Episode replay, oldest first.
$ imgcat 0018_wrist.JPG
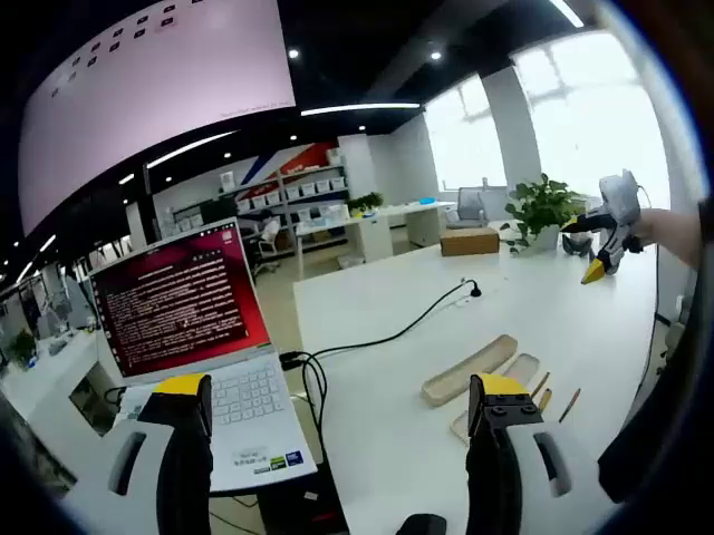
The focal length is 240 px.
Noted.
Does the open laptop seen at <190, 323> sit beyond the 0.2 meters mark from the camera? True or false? true
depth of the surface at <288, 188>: That's 4.71 meters.
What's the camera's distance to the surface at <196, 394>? Close to 0.08 meters.
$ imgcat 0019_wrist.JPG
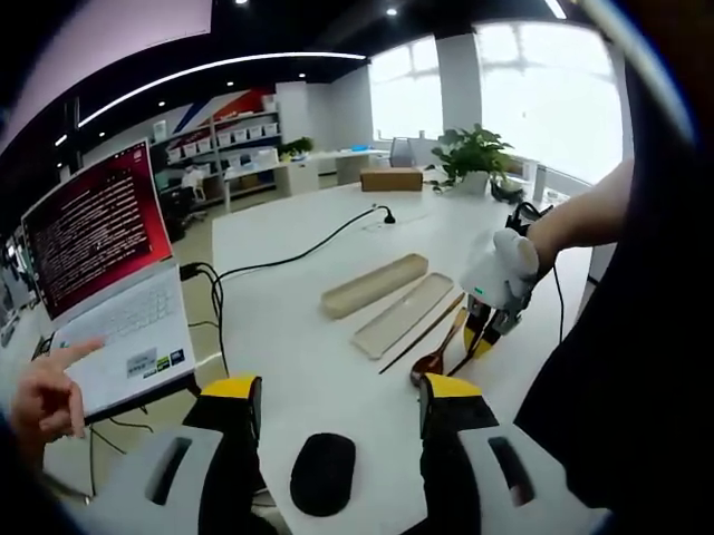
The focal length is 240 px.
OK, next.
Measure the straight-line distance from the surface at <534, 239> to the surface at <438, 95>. I'd say 3.32 meters.
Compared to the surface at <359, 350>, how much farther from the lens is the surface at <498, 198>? It's 0.55 meters farther away.
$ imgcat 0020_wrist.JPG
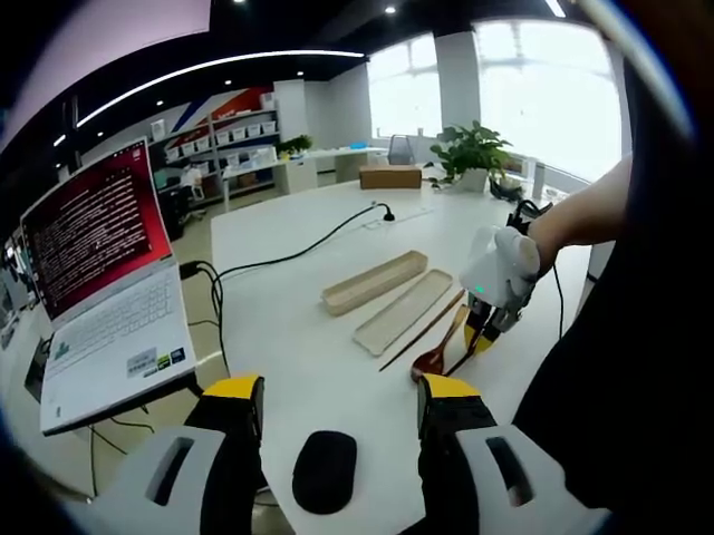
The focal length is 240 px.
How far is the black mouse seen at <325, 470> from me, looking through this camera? Roughly 0.17 meters from the viewpoint.
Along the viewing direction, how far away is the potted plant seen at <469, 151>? It's about 0.92 meters away.
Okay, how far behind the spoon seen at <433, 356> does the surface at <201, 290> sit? 1.37 meters.
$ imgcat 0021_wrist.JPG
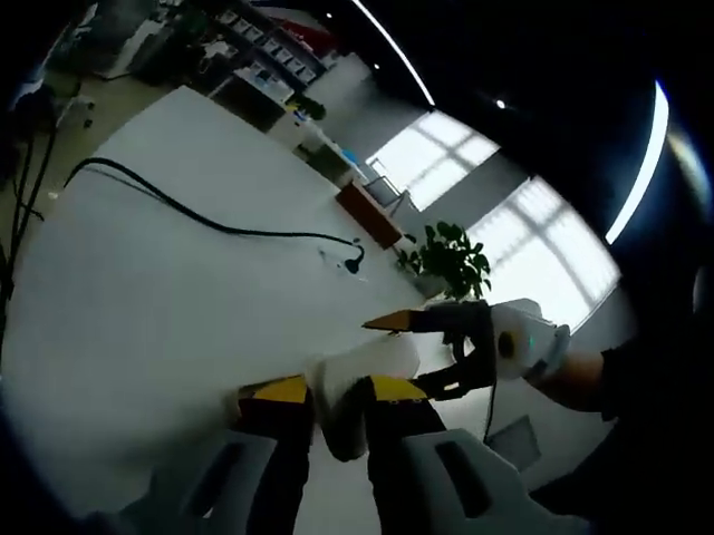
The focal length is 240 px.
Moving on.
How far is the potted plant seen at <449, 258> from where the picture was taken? The depth is 0.92 meters.
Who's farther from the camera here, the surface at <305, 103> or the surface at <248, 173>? It's the surface at <305, 103>.
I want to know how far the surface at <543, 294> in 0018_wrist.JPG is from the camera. Its depth is about 0.52 meters.
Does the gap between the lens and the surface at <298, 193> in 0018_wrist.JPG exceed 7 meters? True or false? false
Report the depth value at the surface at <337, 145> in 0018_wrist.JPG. It's roughly 4.83 meters from the lens.
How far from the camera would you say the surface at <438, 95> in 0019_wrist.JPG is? About 2.38 meters from the camera.
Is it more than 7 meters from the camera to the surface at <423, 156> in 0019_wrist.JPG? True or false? false
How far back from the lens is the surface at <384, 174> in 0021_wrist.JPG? Estimated at 3.66 meters.
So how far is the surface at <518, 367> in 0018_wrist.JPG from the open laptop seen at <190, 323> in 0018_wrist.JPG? I'd say 0.60 meters.
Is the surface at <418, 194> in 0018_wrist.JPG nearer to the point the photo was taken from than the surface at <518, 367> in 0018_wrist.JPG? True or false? false
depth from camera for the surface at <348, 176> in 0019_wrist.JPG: I'd say 3.29 meters.
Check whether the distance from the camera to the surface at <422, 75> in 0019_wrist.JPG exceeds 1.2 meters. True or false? true
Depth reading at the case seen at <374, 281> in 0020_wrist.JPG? The depth is 0.44 meters.
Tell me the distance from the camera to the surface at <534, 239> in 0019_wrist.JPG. Estimated at 0.21 meters.
